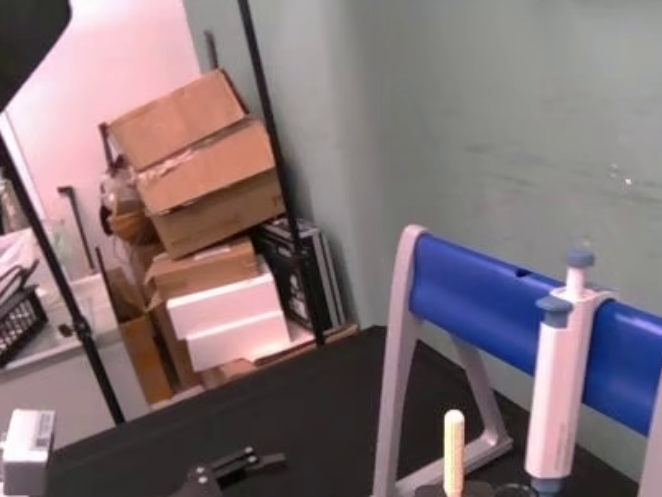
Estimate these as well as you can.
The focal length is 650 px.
Between the spot at pixel (509, 283) and the spot at pixel (231, 12), the lens is nearest to the spot at pixel (509, 283).
A string stretched from the spot at pixel (317, 51) to the spot at pixel (379, 344) would measure 0.924 metres.
Between the spot at pixel (379, 344) and the spot at pixel (654, 443), the one lying at greater depth is the spot at pixel (379, 344).
A straight line from the spot at pixel (654, 443) to the spot at pixel (231, 12) would be 2.066 metres long.
Judging by eye, the spot at pixel (317, 51) is 1.622 metres from the camera.
The spot at pixel (603, 78) sits 0.822 metres from the camera.
The camera is separated from the spot at pixel (428, 448) by 0.710 metres.
The direct distance between the spot at pixel (509, 283) and the spot at pixel (603, 78) works out to 0.504 metres.
